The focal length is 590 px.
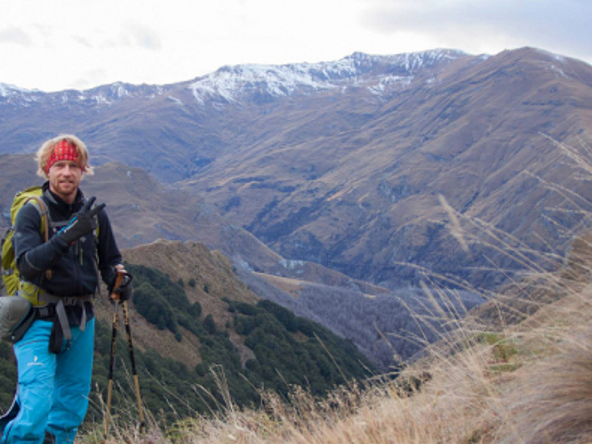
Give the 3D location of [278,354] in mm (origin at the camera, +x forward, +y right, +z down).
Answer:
(50604, -1597, 11489)

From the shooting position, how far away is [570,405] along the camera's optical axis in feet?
6.73

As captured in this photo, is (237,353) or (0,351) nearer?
(0,351)

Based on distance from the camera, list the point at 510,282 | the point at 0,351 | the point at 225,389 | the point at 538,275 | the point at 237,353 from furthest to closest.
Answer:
the point at 237,353
the point at 0,351
the point at 225,389
the point at 510,282
the point at 538,275

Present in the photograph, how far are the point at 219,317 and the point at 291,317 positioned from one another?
359 inches

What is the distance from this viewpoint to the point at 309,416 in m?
3.63

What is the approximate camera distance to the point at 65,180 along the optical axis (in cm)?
371

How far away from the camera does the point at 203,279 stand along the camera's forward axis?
6175 cm

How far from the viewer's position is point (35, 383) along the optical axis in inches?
131

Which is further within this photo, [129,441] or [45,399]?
[129,441]

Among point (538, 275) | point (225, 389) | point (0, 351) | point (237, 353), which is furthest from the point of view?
point (237, 353)

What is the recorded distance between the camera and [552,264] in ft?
11.6

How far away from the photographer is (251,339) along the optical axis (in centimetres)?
5233

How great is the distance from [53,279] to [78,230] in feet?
1.30

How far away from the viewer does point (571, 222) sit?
14.9 feet

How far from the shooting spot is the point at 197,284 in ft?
195

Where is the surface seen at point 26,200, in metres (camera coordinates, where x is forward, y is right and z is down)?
(3.64, -1.72, -0.14)

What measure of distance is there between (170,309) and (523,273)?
146 ft

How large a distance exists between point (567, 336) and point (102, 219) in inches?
117

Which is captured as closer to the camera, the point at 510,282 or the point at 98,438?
the point at 510,282

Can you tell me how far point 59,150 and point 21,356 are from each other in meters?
1.34

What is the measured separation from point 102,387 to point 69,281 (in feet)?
63.2

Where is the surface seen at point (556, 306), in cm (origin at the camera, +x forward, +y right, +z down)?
(340, 143, 47)
